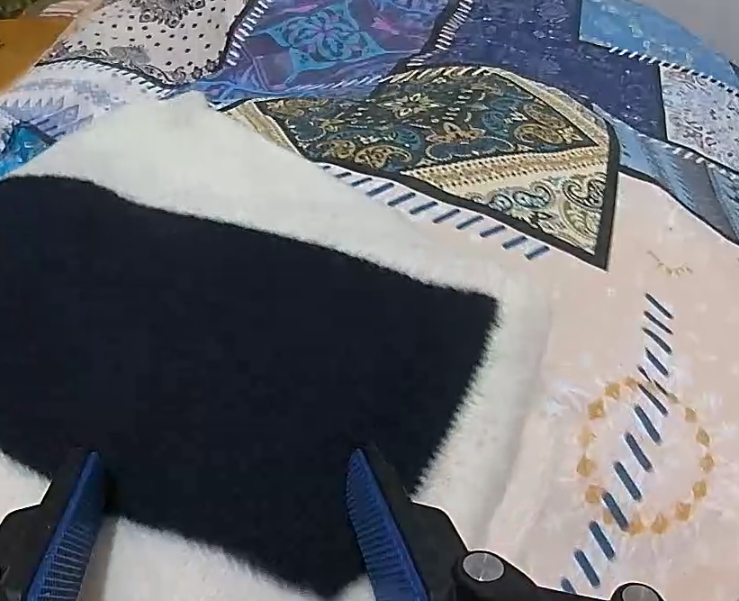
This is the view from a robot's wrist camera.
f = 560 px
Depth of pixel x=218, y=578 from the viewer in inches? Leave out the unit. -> 4.0
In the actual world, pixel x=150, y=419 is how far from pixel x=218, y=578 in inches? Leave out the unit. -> 1.7
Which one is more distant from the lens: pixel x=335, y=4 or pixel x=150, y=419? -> pixel x=335, y=4
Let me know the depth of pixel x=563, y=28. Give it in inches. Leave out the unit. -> 18.9
